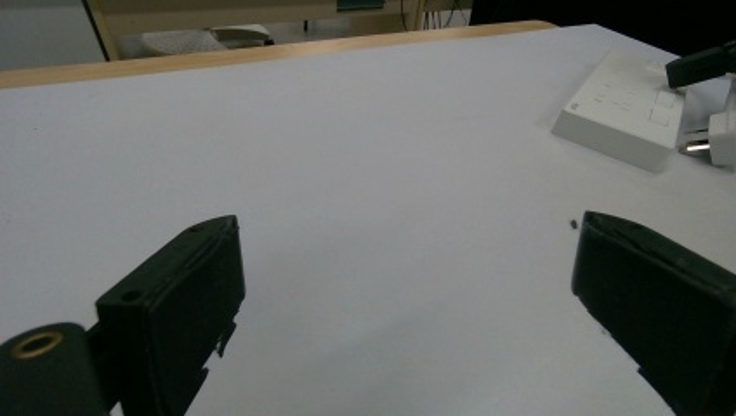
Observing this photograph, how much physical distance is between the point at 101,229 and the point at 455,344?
0.199m

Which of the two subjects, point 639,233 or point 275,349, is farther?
point 275,349

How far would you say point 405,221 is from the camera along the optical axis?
234mm

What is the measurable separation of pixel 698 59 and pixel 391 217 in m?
0.333

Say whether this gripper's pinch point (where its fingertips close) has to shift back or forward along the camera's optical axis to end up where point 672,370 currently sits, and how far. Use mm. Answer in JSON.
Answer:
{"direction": "back", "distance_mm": 46}

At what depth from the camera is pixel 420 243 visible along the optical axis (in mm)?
221

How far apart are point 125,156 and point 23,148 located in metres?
0.069

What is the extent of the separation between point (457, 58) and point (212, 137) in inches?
12.04

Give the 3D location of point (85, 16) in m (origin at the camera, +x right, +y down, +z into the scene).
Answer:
(-0.824, -0.561, 1.091)

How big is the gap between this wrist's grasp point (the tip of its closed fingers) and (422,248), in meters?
0.108

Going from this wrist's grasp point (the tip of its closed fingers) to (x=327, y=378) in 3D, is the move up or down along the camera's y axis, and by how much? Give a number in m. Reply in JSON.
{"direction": "down", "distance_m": 0.065}

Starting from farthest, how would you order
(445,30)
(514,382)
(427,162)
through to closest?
(445,30)
(427,162)
(514,382)

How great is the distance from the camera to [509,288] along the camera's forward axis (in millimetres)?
202

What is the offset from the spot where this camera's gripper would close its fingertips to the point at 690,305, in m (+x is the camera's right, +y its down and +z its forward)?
(0.045, 0.009, -0.050)

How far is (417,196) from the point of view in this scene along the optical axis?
252 mm

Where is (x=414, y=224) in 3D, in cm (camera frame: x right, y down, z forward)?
(2.8, 1.0, 23.2)

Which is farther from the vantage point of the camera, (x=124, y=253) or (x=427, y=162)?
(x=427, y=162)

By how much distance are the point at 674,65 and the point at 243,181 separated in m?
0.399

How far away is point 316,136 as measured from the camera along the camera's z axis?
29.7 cm

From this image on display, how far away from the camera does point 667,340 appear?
68 mm

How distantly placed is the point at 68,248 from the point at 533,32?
0.610 metres

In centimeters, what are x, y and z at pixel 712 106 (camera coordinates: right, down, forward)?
(37.4, -11.1, 40.6)

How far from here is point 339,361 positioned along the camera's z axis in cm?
16.5

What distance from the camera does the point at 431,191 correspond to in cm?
25.7

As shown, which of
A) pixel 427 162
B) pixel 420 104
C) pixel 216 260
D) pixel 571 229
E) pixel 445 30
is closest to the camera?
pixel 216 260

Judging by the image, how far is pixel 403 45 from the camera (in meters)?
0.465

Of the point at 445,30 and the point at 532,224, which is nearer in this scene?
the point at 532,224
